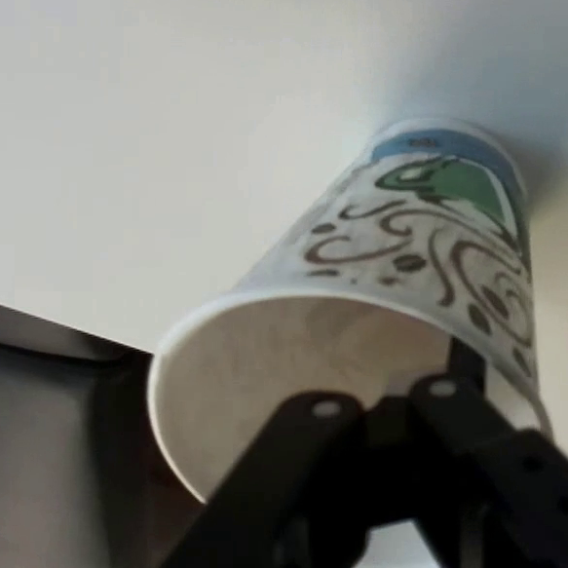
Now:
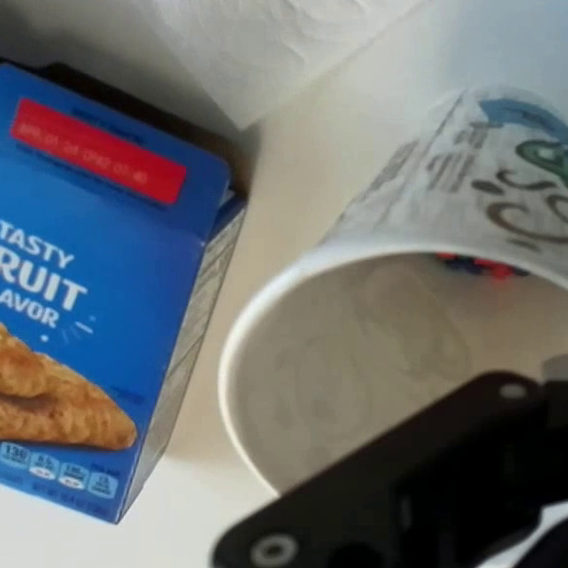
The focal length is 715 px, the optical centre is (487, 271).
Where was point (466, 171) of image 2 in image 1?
moved
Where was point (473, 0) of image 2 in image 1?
out of view
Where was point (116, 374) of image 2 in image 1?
out of view
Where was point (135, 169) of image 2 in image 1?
out of view
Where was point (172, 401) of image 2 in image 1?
out of view
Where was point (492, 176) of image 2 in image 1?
moved
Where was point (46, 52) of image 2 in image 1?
out of view
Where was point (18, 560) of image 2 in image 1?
out of view
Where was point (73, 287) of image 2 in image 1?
out of view
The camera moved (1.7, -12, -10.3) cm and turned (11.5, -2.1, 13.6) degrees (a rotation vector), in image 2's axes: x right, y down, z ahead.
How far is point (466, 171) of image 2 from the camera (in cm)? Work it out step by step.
Match in image 1: it moved, so can't triangulate
Depth by eye ≈ 15.8 cm
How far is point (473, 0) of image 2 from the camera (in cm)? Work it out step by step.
Match in image 1: out of view, so can't triangulate
Depth by eye ≈ 22.9 cm
